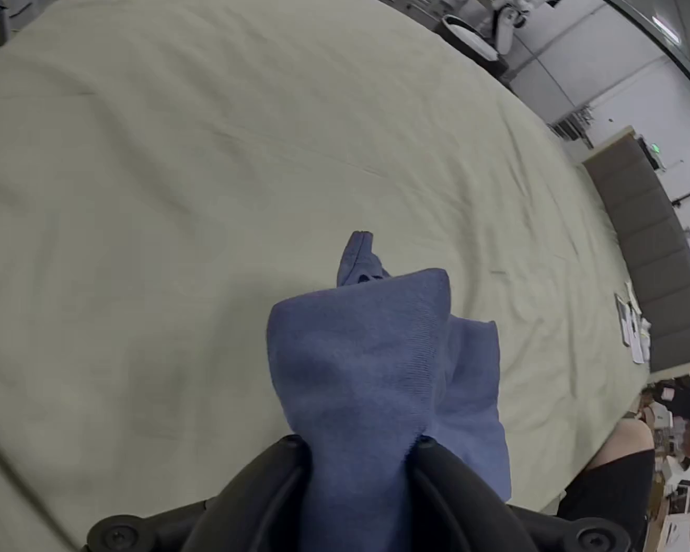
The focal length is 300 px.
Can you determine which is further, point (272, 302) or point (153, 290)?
point (272, 302)

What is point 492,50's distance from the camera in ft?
6.33

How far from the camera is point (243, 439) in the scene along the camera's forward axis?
0.521ft

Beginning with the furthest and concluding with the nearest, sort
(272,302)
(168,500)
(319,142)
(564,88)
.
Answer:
(564,88), (319,142), (272,302), (168,500)

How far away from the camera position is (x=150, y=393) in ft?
0.47

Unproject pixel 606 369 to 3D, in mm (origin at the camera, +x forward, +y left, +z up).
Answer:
(472, -588, -202)

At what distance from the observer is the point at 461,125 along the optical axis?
47.2 cm

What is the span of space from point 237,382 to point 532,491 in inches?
14.17

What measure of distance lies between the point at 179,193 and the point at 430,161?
11.92 inches

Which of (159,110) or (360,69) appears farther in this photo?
(360,69)

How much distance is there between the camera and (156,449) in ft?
0.43

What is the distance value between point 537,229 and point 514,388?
33.2 centimetres

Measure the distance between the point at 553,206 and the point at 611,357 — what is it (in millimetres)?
410

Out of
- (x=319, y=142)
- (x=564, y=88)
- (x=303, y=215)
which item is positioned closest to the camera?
(x=303, y=215)

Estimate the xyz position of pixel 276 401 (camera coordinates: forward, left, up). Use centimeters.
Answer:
(17.7, 4.5, -8.0)

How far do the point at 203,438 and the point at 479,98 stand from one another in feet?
2.74

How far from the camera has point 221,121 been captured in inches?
9.46

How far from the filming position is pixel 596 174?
1124 mm

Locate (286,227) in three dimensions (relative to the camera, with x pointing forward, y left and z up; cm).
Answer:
(23.0, 4.6, 3.9)

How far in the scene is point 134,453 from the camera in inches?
4.91

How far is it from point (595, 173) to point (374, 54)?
4.714 ft

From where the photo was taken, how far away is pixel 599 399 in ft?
1.35
